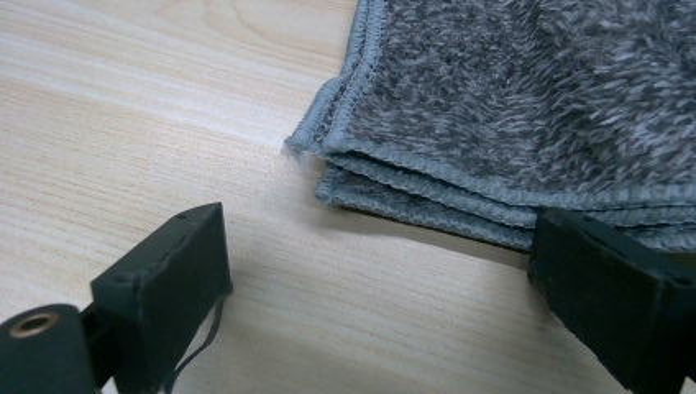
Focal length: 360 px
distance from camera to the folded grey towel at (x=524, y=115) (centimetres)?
10.9 cm.

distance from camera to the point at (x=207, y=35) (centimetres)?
14.8 cm.

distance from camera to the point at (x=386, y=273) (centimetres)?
10.1 cm.

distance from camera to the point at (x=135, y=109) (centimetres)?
12.8 cm.

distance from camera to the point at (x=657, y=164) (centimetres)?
7.7 cm.

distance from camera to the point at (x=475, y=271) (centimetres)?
10.1 cm.

